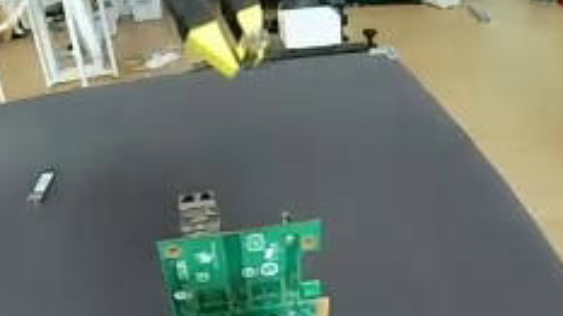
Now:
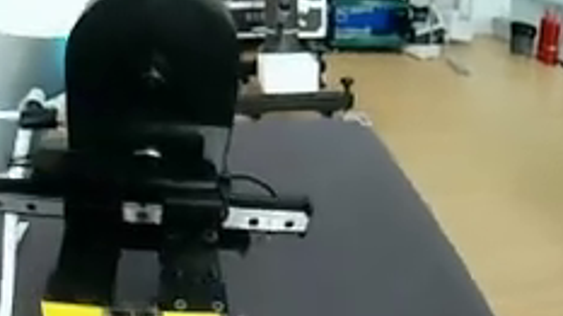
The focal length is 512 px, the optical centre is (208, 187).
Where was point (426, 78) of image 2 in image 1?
[448, 27]
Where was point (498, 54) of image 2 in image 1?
[519, 0]
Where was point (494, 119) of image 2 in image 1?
[519, 65]
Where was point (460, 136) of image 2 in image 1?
[486, 82]
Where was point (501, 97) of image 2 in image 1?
[524, 43]
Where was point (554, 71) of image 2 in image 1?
out of view
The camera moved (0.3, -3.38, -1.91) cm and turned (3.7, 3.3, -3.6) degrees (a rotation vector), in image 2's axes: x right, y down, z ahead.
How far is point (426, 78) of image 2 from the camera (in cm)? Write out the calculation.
Same point in image 1: (448, 27)
Lens distortion: too large to triangulate
Depth by eye ≈ 319.5 cm
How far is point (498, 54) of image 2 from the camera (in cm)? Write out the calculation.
Same point in image 1: (519, 0)
Lens distortion: too large to triangulate
Depth by eye ≈ 374.3 cm
